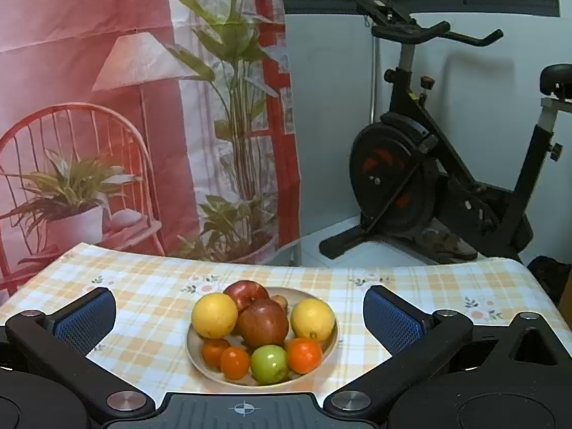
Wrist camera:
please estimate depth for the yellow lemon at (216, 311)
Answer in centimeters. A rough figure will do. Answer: 44cm.
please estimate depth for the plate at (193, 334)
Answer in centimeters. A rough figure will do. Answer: 48cm.
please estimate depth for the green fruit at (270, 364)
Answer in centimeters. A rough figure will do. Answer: 40cm.
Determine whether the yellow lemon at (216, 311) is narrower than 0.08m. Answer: Yes.
